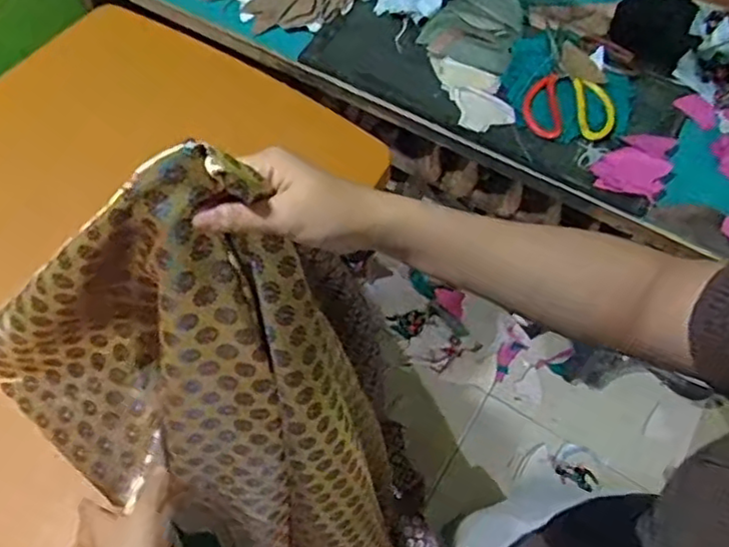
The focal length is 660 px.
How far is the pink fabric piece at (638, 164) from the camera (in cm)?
89.0
